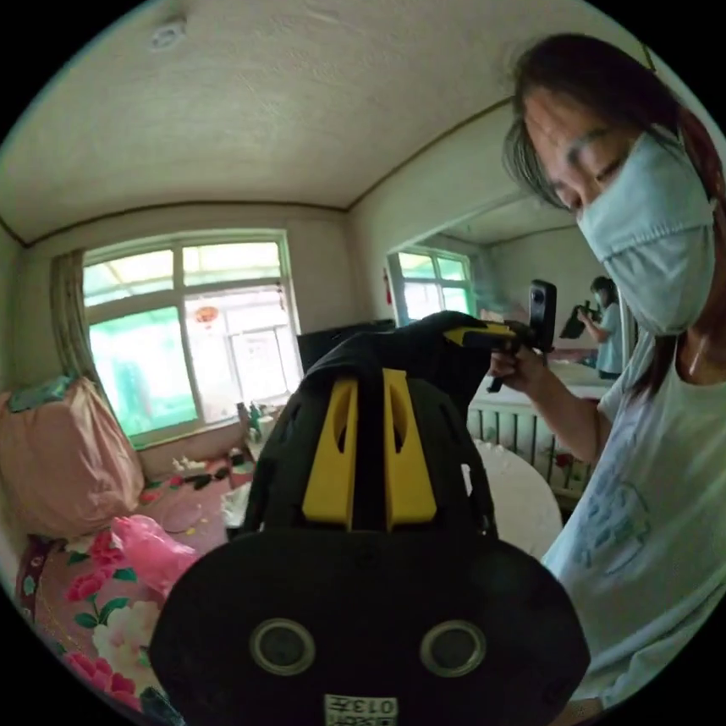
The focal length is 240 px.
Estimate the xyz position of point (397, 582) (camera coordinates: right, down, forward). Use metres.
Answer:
(0.007, 0.048, 0.038)

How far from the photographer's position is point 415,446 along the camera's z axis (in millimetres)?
79

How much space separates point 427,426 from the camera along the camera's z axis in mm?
86

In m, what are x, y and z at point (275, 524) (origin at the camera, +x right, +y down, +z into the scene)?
(-0.025, 0.045, 0.055)

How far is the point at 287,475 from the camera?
6.9 cm

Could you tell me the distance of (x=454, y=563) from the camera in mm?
41

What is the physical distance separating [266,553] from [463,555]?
0.047m

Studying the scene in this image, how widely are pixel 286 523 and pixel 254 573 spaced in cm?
1.8

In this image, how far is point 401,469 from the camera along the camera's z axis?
71mm

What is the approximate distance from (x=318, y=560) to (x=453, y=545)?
0.106ft

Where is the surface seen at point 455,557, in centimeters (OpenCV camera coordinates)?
(2.2, 4.6, 4.2)

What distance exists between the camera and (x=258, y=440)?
158.7 cm

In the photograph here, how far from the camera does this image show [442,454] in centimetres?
7.5

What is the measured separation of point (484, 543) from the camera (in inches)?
1.73

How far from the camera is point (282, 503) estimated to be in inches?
2.40
